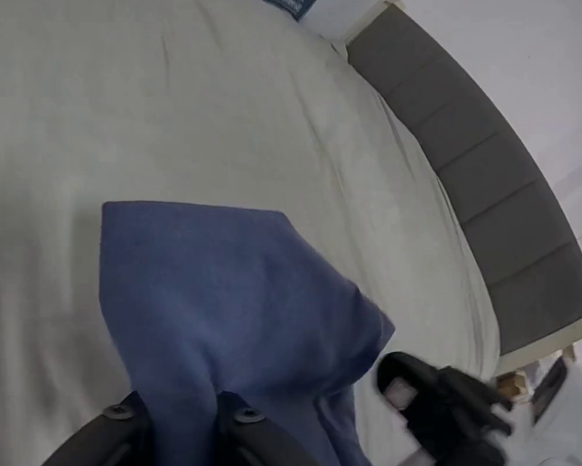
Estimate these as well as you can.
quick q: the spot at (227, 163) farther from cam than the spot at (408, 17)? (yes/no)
no

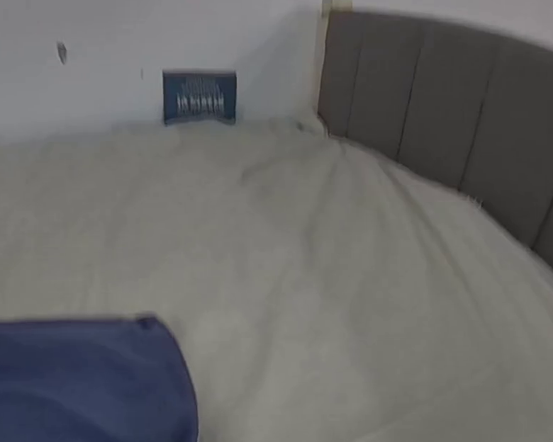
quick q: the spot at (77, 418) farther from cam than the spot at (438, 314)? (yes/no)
no

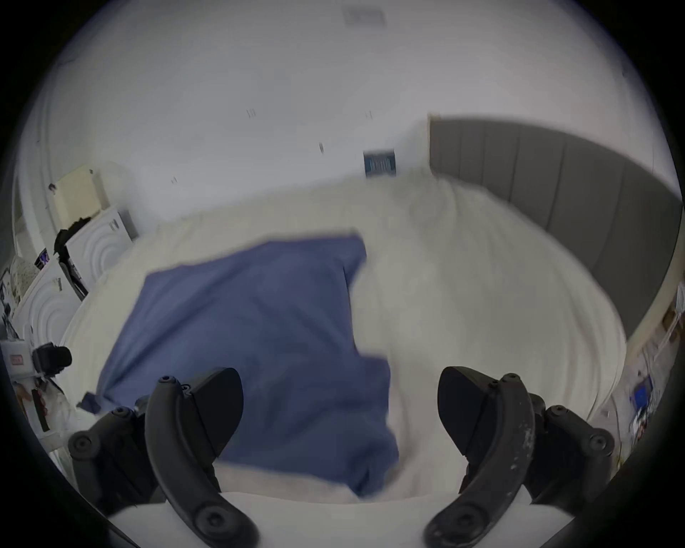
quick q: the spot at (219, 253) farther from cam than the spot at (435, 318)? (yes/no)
yes

